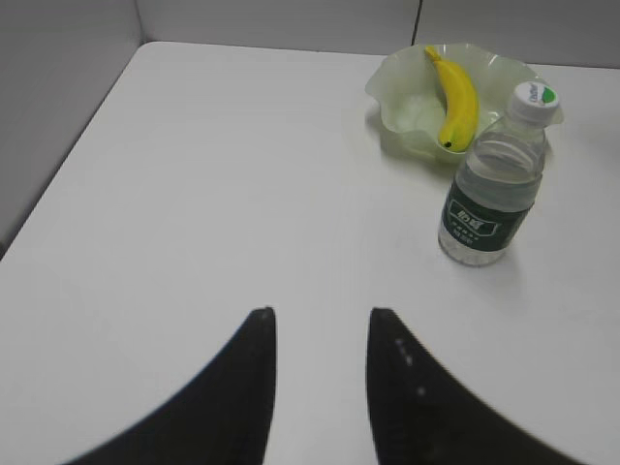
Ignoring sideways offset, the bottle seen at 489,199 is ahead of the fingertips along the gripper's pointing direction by twenty-six centimetres.
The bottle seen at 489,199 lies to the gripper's right.
